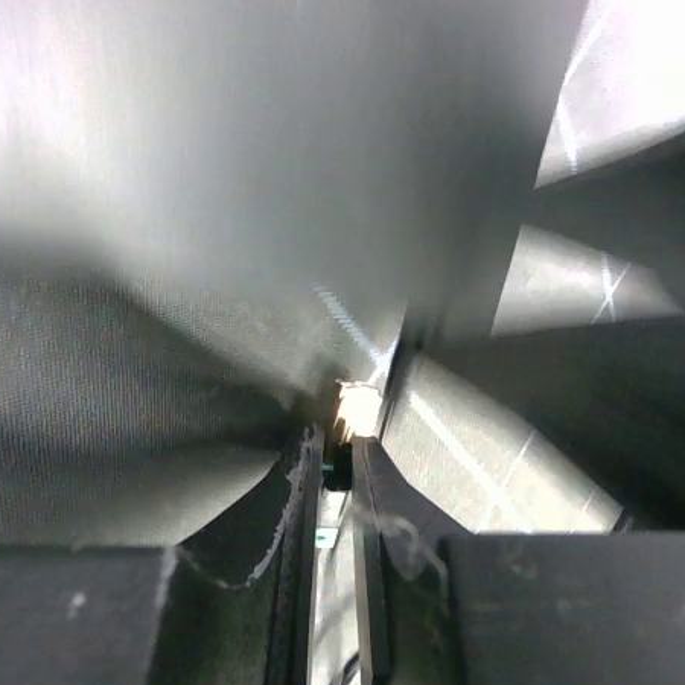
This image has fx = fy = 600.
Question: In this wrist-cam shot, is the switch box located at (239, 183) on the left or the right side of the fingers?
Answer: left

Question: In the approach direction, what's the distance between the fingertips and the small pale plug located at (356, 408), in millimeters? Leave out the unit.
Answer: 10

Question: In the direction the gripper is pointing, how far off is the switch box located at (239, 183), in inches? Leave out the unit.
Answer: 0.8

